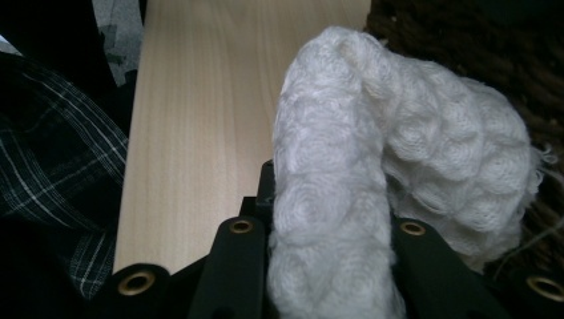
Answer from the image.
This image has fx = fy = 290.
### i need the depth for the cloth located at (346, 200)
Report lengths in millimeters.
roughly 66 mm

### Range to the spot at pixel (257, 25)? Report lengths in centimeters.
roughly 20.3 cm

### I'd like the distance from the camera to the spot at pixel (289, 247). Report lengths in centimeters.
roughly 6.3 cm

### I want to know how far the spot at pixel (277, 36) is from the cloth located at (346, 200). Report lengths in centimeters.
roughly 16.1 cm

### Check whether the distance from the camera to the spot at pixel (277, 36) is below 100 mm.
no

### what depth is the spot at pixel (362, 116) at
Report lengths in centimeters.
roughly 7.6 cm

